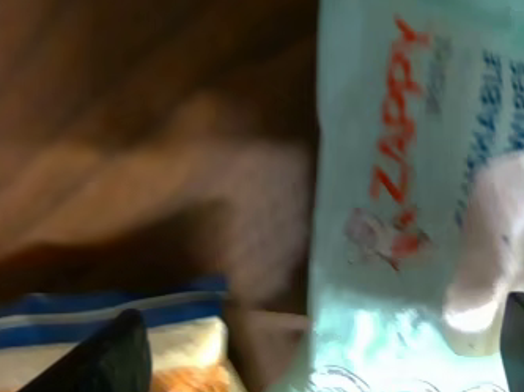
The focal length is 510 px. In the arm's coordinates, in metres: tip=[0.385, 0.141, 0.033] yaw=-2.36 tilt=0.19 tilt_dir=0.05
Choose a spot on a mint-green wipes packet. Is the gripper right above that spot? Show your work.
Mint-green wipes packet: pixel (504, 164)
Where the gripper would land: (317, 320)
Offset right in the image ≈ 0.034 m
Offset up in the image ≈ 0.034 m
Image right, in the arm's axes = (cos(yaw), sin(yaw)) = (cos(-2.36), sin(-2.36)) = (-0.710, -0.704)
Image up, in the arm's axes = (-sin(yaw), cos(yaw)) = (0.704, -0.710)
Move = offset right × image right + offset up × image up = 0.034 × (-0.710, -0.704) + 0.034 × (0.704, -0.710) = (0.000, -0.048) m
New position = tip + move = (0.385, 0.141) + (0.000, -0.048) = (0.385, 0.093) m
Length of the move = √(0.000² + (-0.048)²) = 0.048 m
Lined up (within 0.02 m)? 0.048 ≥ 0.02, so no
